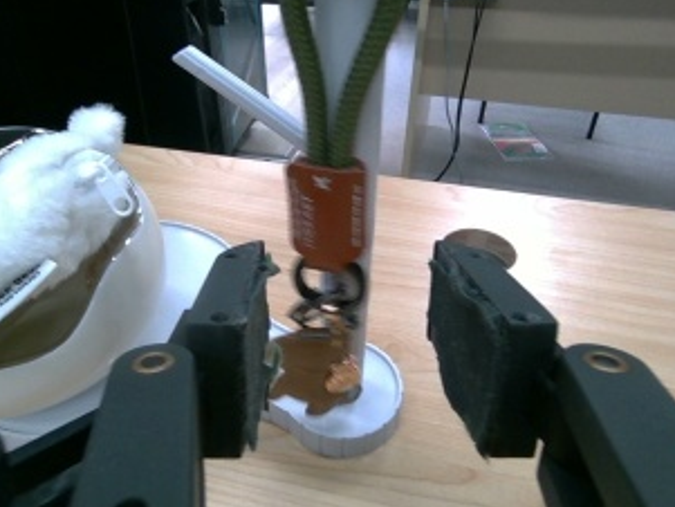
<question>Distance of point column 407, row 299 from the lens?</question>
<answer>30.0 cm</answer>
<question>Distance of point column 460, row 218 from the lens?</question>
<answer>36.9 cm</answer>
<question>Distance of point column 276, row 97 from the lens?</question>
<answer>215.6 cm</answer>
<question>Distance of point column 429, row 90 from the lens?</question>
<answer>135.9 cm</answer>
